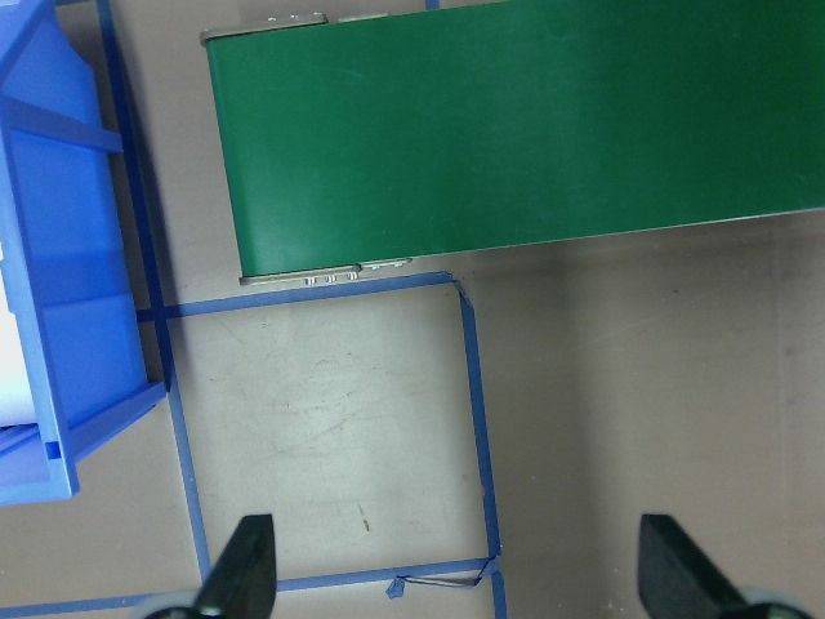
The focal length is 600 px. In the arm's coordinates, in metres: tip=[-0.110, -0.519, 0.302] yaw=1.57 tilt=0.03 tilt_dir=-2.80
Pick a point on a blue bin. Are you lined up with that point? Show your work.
Blue bin: pixel (75, 387)
Going straight down, the gripper lands at: (438, 350)
Gap right in the image ≈ -0.227 m
Gap up in the image ≈ -0.002 m
Image right, in the arm's axes = (cos(yaw), sin(yaw)) = (cos(1.57), sin(1.57)) = (0.001, 1.000)
Image up, in the arm's axes = (-sin(yaw), cos(yaw)) = (-1.000, 0.001)
Move = gap right × image right + gap up × image up = -0.227 × (0.001, 1.000) + (-0.002) × (-1.000, 0.001) = (0.002, -0.227) m
Goal = tip + move = (-0.110, -0.519) + (0.002, -0.227) = (-0.108, -0.746) m
Length of the move = √(0.002² + (-0.227)²) = 0.227 m
Lined up (within 0.02 m)? 0.227 ≥ 0.02, so no
